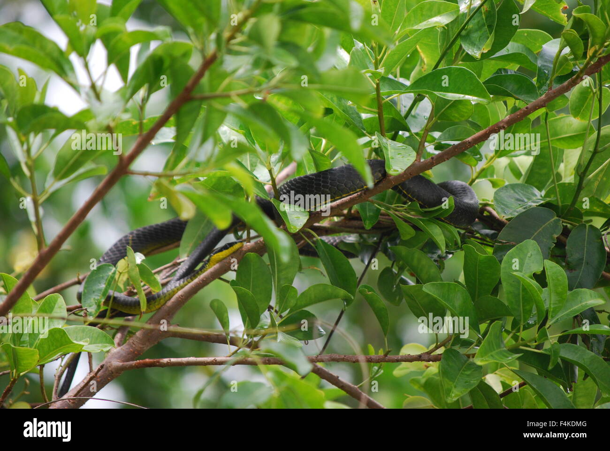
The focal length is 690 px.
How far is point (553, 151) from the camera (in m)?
0.815
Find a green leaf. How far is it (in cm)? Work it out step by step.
Pixel: (451, 83)
Edge pixels: (414, 81), (488, 93)
Span in the image = sqrt((488 - 414)**2 + (93 - 81)**2) = 75 px
Physical span ~ 7.3 cm
Depth = focal length * physical span / span in the image = 690 * 7.3 / 75 = 67.2 cm
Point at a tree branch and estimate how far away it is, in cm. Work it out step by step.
Pixel: (346, 387)
Edge pixels: (313, 367), (384, 408)
Span in the image = sqrt((384 - 313)**2 + (408 - 367)**2) = 82 px
Physical span ~ 7.6 cm
Depth = focal length * physical span / span in the image = 690 * 7.6 / 82 = 64.0 cm
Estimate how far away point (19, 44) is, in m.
0.473
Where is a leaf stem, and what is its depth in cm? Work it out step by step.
Pixel: (551, 158)
Edge pixels: (545, 112), (560, 209)
Span in the image = sqrt((560 - 545)**2 + (209 - 112)**2) = 98 px
Physical span ~ 10.6 cm
Depth = focal length * physical span / span in the image = 690 * 10.6 / 98 = 74.6 cm
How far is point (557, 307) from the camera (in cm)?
63.5
